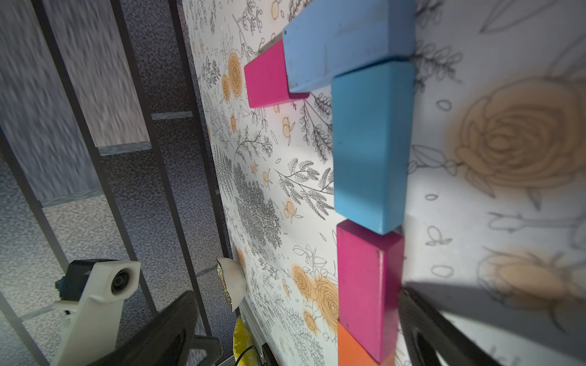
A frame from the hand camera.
width across the blue wooden block seen at (373, 92): 1.2in
